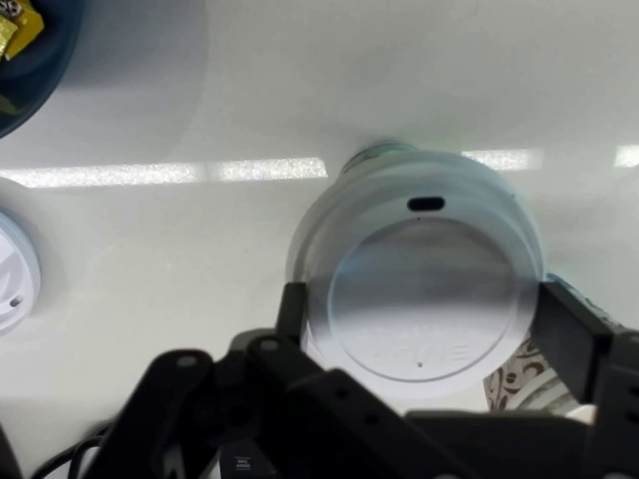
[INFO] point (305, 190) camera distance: 27.7 centimetres
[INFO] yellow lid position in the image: No yellow lid visible
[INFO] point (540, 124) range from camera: 25.5 centimetres
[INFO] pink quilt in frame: N
